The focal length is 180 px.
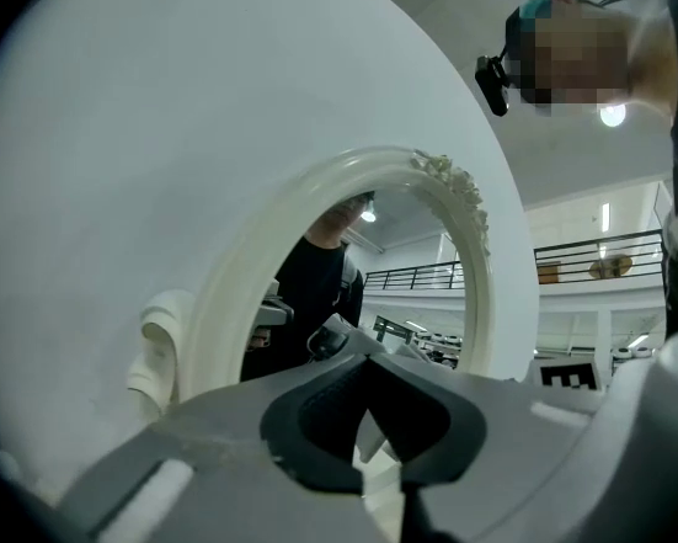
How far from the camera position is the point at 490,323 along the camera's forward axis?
0.35 meters

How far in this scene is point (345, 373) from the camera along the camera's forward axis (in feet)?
0.29

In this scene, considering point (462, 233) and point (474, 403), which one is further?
point (462, 233)

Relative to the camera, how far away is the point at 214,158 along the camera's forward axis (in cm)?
17.3

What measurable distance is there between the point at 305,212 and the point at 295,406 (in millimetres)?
169

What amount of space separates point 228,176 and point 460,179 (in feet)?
1.29

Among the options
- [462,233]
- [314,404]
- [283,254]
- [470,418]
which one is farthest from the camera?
[462,233]

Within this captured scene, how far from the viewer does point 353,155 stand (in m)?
0.21

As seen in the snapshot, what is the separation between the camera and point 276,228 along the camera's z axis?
0.18 meters

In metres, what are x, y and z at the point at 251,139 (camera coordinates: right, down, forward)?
(-0.111, -0.158, 0.189)

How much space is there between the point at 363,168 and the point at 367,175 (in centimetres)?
1.1

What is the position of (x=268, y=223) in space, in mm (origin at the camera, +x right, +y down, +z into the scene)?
(-68, -46, 172)

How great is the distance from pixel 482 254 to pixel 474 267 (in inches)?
1.57

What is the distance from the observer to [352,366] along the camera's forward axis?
0.10 meters

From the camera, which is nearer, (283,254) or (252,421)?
(252,421)

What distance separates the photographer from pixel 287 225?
180mm

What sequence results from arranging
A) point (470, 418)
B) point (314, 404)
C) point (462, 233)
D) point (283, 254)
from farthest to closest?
1. point (462, 233)
2. point (283, 254)
3. point (314, 404)
4. point (470, 418)

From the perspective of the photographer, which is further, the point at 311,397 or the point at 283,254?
the point at 283,254

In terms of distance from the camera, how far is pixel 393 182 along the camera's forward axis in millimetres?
262

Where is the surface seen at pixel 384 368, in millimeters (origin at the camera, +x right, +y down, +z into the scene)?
(23, 51, 90)

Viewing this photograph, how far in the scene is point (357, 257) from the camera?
6.47 meters

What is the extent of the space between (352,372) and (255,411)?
0.174 ft

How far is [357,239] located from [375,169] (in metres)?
6.26
